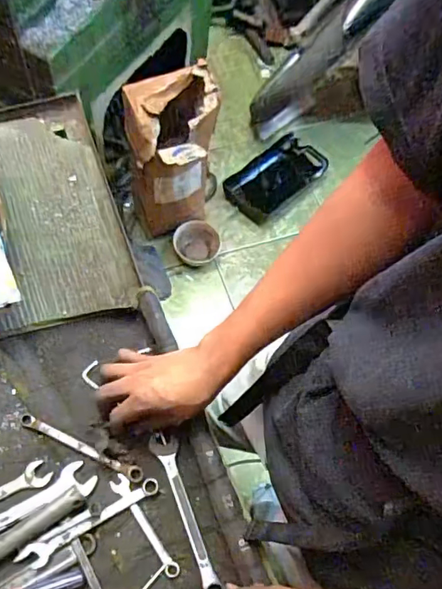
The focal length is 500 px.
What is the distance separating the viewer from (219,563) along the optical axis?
50.4 centimetres

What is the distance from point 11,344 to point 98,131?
90.4 cm

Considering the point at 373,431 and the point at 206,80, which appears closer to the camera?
the point at 373,431

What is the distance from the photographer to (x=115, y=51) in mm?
1281

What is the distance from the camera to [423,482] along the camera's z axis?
0.31 m

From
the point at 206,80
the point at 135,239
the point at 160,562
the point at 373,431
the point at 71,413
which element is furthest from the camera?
the point at 135,239

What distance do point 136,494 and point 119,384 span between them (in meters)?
0.13

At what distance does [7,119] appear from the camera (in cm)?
76.5

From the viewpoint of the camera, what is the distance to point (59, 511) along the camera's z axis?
0.50 meters

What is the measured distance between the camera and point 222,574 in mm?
498

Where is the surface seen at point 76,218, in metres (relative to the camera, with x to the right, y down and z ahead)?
(-0.202, -0.101, 0.704)

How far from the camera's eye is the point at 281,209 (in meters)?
1.66

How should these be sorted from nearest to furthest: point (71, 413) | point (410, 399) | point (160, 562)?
1. point (410, 399)
2. point (160, 562)
3. point (71, 413)

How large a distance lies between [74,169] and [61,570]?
543 mm

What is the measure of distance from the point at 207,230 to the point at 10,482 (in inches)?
44.49

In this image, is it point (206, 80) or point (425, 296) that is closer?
point (425, 296)

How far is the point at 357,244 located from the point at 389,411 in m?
0.18

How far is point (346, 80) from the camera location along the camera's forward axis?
1.88 meters

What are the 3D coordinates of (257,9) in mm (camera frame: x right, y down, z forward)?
(115, -954, 1934)

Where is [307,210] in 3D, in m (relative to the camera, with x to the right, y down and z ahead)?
(0.267, -0.250, 1.673)

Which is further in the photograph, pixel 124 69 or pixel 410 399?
pixel 124 69

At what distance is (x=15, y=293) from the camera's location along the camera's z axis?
56.2cm

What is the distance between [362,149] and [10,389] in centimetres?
151.1
